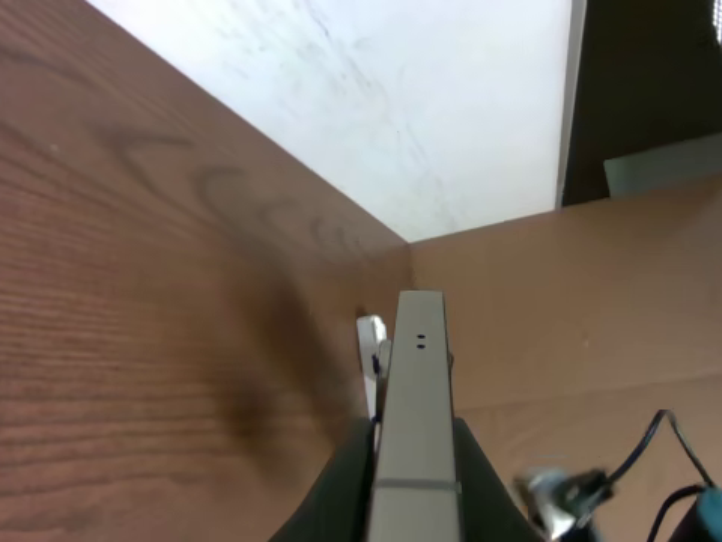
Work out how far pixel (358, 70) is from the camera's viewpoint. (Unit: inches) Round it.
19 in.

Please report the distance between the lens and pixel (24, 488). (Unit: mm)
269 mm.

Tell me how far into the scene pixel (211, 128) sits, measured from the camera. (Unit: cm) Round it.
50 cm.

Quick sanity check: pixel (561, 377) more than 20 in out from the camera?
Yep.

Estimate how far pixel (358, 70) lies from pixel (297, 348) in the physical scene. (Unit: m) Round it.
0.31 m.

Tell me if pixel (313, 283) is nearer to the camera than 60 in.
Yep.

